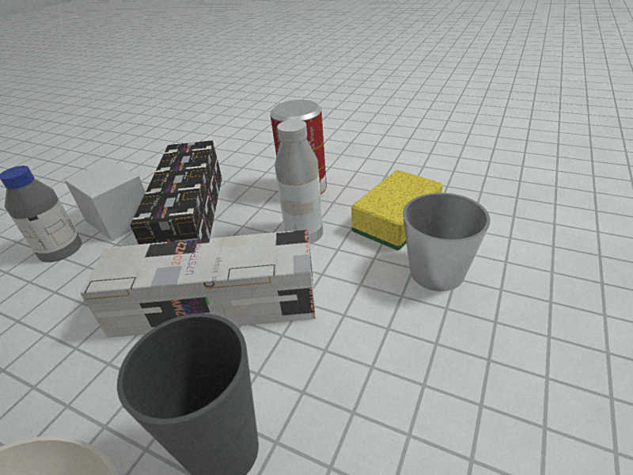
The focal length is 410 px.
[INFO] the bottle @ 298,180 z-depth: 43.9 centimetres.
[INFO] estimated depth of pixel 163,236: 45.4 centimetres.
[INFO] dist the bottle @ 298,180 to the box @ 202,282: 15.0 centimetres.
